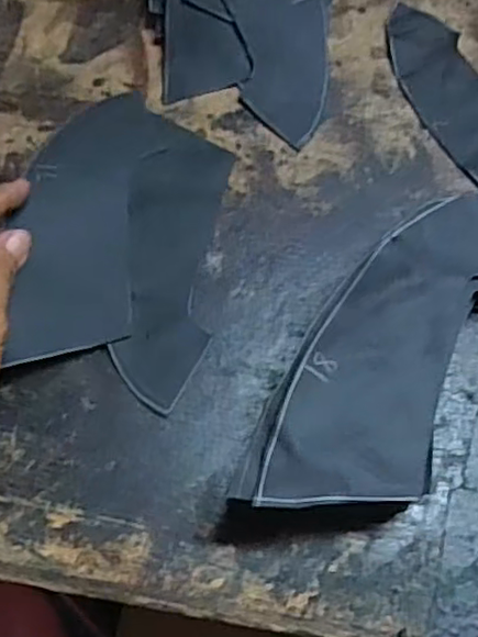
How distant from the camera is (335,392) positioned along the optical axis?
322 mm

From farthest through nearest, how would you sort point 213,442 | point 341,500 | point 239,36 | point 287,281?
point 239,36 → point 287,281 → point 213,442 → point 341,500

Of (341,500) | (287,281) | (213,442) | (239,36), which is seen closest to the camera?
(341,500)

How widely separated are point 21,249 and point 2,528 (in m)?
0.136

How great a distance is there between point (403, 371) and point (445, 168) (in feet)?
0.510

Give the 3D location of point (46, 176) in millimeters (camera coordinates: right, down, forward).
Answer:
(-102, -75, 387)

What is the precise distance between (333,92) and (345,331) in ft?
0.596

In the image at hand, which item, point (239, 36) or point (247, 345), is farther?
point (239, 36)

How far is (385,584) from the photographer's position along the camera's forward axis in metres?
0.320

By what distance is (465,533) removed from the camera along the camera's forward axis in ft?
1.089

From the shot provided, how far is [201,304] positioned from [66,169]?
0.105 meters

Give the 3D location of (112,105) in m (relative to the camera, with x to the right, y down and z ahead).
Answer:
(-0.074, -0.125, 0.429)

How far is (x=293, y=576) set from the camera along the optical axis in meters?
0.321

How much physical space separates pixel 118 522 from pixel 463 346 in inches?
7.85

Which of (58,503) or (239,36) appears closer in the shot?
(58,503)

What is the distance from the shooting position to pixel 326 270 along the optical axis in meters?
0.391

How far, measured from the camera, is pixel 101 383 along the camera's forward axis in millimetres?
358

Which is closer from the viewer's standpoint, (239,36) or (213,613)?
(213,613)

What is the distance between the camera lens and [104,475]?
33.9 cm

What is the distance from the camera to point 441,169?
1.391 feet

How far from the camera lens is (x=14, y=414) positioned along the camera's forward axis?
13.77 inches

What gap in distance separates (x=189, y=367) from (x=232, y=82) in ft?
0.612

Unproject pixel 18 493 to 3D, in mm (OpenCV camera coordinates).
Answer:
(-104, 83, 334)
